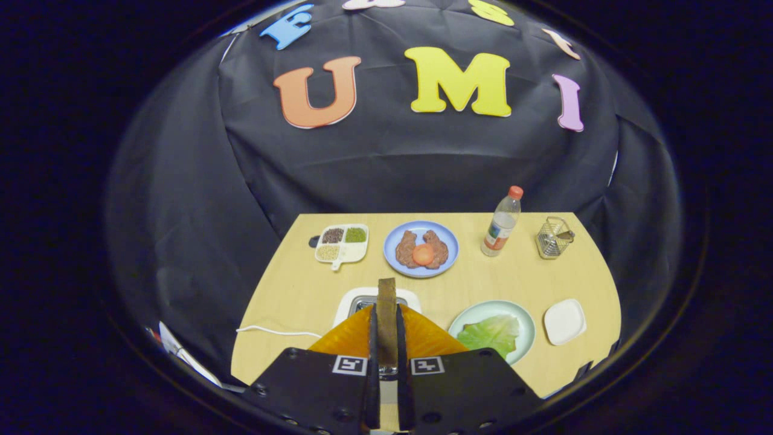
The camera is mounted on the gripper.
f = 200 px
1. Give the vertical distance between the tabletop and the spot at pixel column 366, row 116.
371 mm
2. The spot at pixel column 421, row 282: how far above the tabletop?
0 mm
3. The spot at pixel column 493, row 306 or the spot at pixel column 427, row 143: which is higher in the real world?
the spot at pixel column 427, row 143
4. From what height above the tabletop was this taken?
428 mm
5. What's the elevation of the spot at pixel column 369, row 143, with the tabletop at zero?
257 mm
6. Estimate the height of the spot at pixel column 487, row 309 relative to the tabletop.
15 mm
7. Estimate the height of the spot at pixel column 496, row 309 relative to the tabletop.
15 mm
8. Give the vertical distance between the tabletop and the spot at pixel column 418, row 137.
273 mm
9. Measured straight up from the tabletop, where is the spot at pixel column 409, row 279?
0 mm
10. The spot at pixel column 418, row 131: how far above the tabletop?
298 mm
